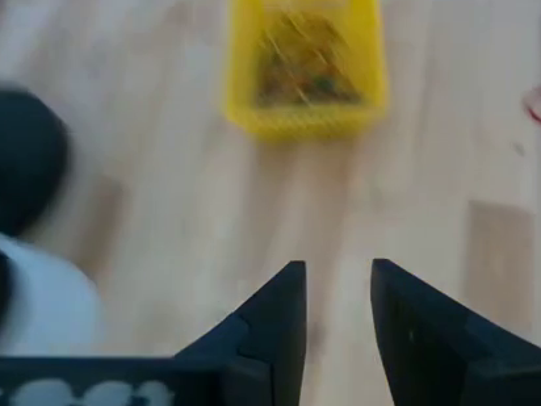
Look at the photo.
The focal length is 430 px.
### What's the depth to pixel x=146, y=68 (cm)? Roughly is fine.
approximately 40 cm

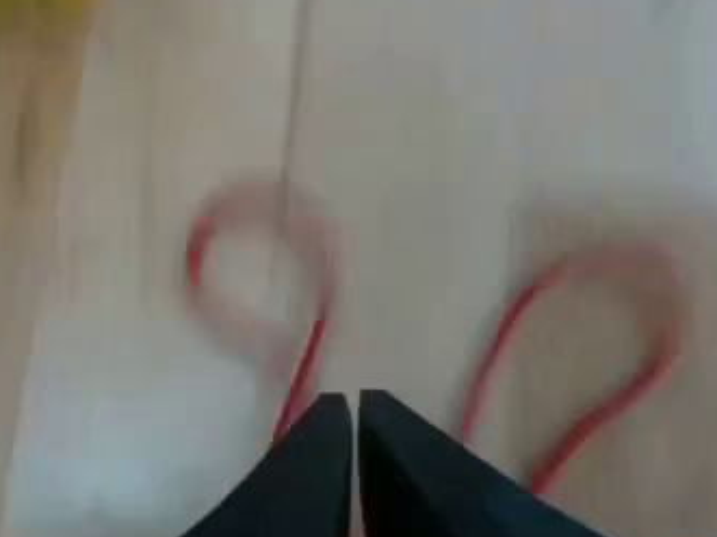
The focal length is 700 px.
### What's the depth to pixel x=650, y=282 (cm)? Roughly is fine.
approximately 13 cm

